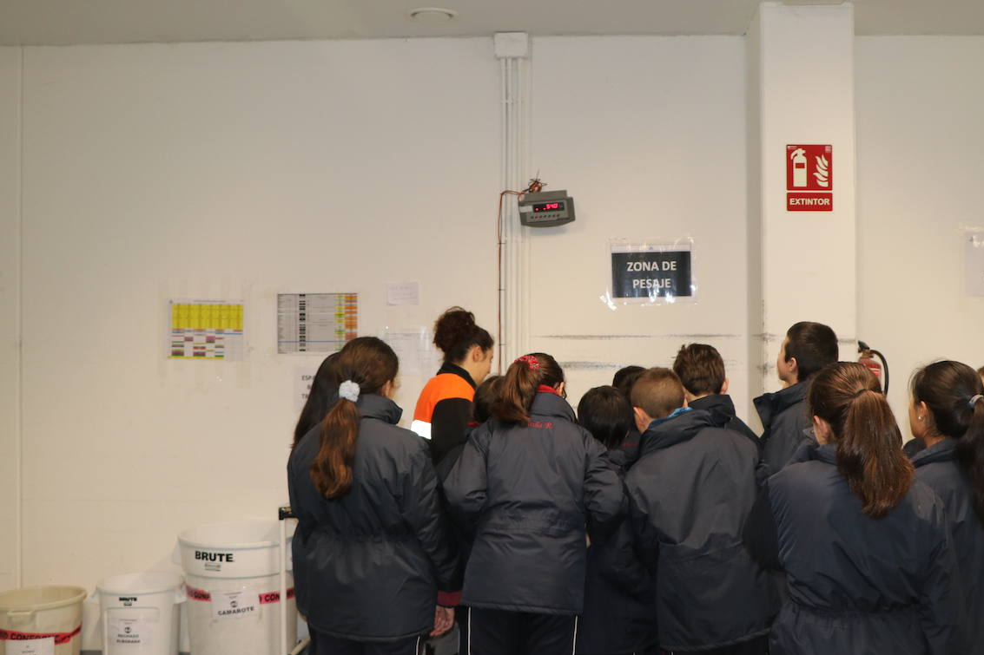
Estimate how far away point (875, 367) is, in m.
4.30
